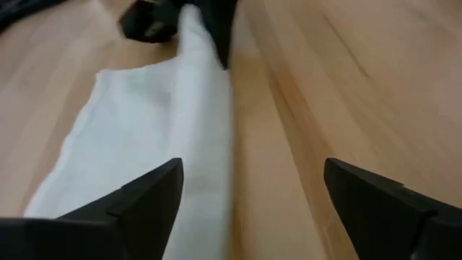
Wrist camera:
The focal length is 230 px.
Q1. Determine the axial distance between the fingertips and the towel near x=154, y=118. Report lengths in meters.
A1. 0.122 meters

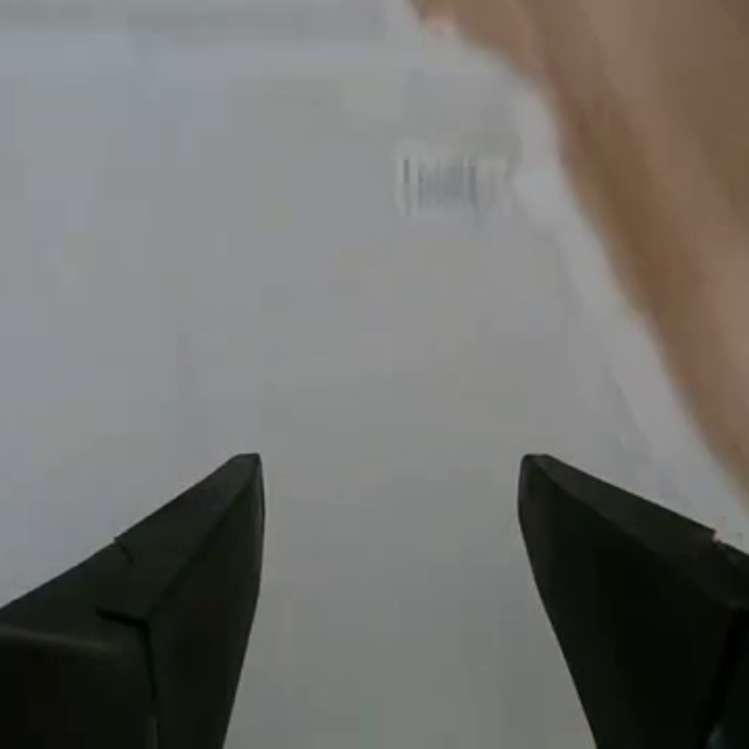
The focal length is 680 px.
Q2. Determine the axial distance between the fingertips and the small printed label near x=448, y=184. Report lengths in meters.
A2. 0.119 meters

